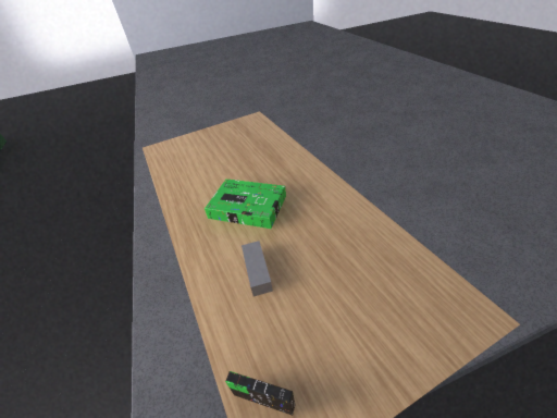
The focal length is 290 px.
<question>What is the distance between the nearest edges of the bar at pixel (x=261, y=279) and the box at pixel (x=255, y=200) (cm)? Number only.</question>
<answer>4.2</answer>
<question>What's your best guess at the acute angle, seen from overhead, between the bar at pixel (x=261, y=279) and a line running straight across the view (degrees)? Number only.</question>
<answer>75</answer>
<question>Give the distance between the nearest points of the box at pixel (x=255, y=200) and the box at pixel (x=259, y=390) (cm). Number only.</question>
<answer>21.3</answer>
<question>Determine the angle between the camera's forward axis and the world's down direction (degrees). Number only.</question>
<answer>48</answer>
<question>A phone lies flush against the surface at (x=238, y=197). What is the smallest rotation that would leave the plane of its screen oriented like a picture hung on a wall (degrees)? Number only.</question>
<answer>90</answer>
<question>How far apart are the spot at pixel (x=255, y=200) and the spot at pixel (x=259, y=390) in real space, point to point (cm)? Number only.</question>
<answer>27.1</answer>
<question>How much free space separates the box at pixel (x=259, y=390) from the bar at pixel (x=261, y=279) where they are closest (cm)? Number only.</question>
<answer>9.8</answer>
